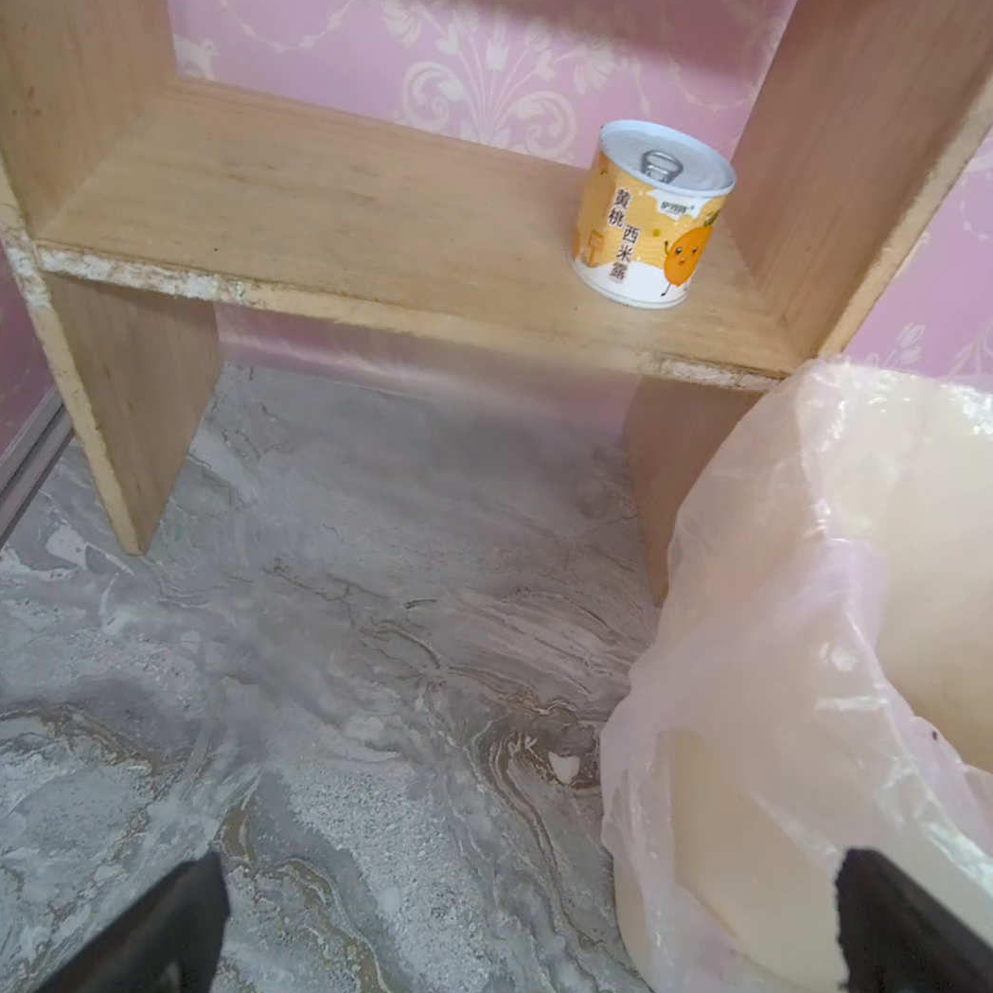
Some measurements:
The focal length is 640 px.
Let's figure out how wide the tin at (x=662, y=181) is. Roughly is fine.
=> ~7 centimeters.
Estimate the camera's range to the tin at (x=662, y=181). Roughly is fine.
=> ~31 centimeters.
